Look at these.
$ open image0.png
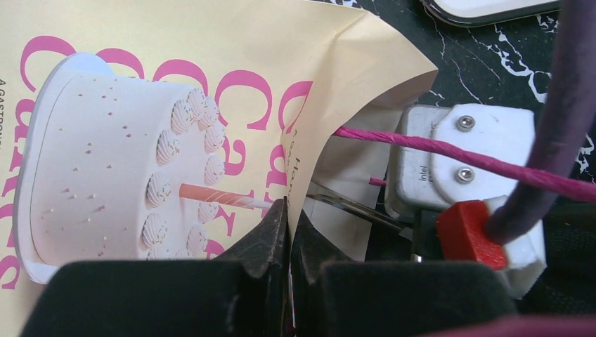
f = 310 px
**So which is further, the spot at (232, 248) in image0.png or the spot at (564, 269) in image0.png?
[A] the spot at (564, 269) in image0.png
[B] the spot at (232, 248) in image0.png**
[A]

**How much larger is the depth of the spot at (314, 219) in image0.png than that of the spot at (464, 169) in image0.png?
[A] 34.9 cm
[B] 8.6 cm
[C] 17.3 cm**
[C]

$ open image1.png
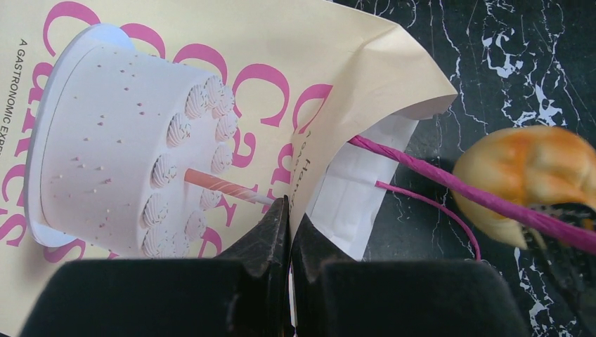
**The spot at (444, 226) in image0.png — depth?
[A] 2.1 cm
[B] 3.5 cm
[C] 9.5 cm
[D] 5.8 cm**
[C]

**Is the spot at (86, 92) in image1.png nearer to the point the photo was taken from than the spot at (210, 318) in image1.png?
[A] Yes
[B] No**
[B]

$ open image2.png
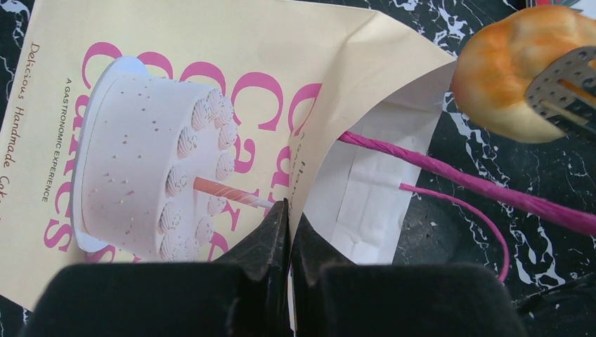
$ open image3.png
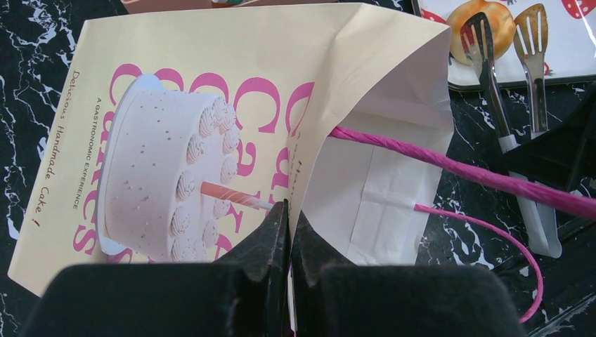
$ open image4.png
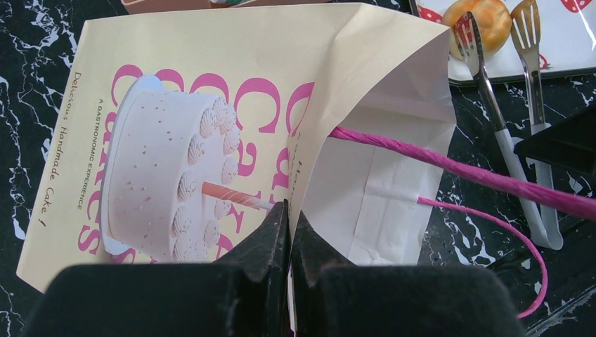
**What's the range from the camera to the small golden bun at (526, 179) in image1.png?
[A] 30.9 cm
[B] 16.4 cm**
[B]

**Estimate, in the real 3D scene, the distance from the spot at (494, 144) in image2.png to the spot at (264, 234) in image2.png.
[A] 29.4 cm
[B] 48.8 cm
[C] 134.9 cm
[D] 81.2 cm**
[A]

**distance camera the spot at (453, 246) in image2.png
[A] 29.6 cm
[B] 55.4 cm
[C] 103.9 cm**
[A]

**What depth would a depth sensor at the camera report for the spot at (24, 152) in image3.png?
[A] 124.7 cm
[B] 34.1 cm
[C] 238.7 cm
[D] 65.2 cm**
[B]

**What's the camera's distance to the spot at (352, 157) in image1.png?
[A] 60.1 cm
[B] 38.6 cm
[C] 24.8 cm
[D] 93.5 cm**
[C]

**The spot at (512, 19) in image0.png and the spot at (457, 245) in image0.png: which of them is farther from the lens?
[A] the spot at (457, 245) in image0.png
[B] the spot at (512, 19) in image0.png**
[B]

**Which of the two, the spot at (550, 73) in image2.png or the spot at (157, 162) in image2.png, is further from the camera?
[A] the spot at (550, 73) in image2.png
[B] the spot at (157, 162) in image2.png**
[A]

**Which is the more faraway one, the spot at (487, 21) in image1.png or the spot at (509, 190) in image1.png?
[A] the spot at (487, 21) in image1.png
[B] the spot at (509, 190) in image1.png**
[A]

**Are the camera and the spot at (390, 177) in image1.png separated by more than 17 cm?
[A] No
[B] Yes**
[B]

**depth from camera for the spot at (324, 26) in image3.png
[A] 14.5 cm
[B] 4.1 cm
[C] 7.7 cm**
[A]

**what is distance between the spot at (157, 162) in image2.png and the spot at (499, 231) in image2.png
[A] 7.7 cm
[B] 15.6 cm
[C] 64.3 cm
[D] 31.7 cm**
[D]

